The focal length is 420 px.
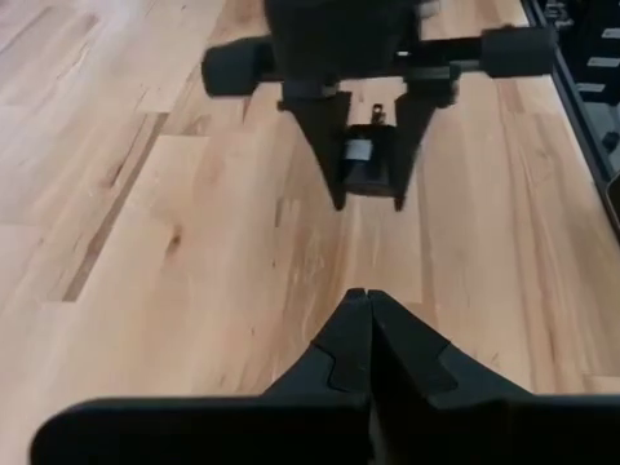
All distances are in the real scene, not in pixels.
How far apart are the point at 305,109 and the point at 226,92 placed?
0.167ft

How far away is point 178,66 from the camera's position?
441 mm

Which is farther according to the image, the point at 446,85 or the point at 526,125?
the point at 526,125

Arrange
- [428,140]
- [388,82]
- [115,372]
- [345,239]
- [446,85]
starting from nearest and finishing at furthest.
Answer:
[446,85]
[115,372]
[345,239]
[428,140]
[388,82]

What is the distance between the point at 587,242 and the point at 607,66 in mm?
482

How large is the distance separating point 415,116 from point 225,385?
0.601 ft

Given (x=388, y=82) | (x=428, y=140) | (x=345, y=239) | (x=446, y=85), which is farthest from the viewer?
(x=388, y=82)

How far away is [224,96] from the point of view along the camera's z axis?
0.254 metres

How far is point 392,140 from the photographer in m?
0.244

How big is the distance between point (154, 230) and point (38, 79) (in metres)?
0.256

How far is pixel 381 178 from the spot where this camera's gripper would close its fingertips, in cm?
15.5

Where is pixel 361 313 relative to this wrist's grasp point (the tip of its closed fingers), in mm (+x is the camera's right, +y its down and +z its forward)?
(-4, -3, -22)

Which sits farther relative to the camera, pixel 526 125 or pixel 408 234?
pixel 526 125

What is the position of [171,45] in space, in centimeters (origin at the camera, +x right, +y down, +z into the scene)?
(-15.2, -20.5, 46.7)

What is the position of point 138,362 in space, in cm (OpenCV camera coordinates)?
(-10.0, 7.6, 24.8)

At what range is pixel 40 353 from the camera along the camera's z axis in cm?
25.4

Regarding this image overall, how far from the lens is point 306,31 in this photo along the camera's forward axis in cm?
18.0

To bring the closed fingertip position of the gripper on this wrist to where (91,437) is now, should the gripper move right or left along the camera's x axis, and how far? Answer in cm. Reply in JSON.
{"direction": "left", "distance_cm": 3.3}

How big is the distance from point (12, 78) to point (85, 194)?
207 millimetres

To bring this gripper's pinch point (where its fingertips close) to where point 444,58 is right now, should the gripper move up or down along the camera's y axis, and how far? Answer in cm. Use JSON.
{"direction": "up", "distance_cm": 10.8}

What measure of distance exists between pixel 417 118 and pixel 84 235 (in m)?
0.245

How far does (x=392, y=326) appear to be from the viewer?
0.264ft

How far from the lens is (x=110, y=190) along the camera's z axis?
13.20 inches

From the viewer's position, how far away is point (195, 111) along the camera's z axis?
0.394 meters

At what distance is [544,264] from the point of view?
281mm

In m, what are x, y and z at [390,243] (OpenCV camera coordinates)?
(0.058, 0.008, 0.296)

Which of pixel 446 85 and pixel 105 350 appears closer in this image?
pixel 446 85
